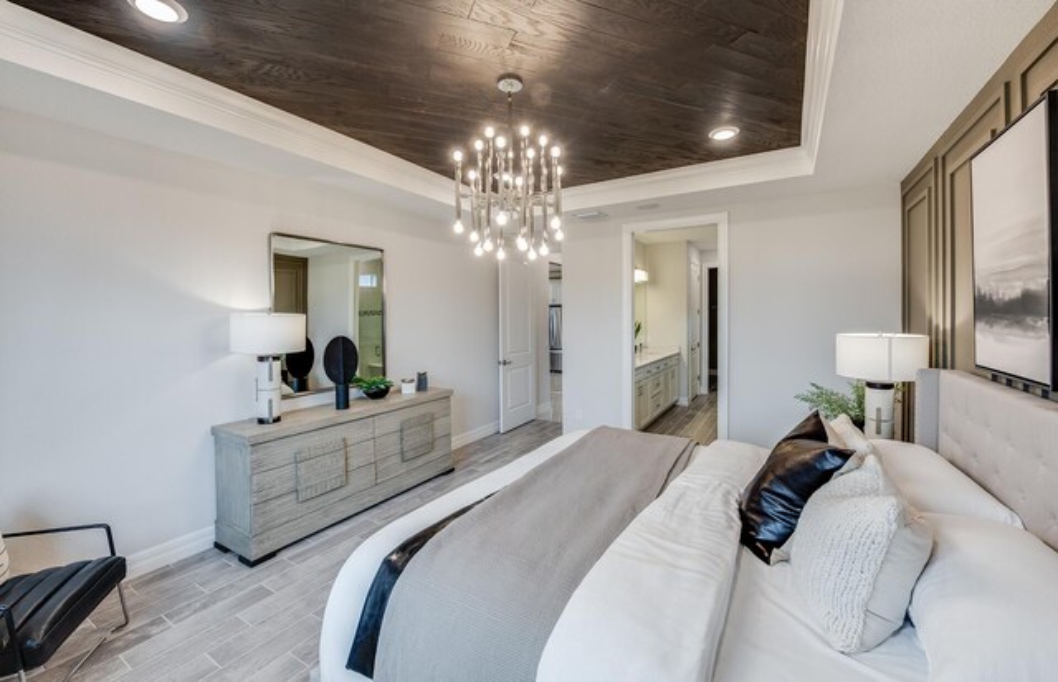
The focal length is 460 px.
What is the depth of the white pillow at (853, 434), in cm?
175.3
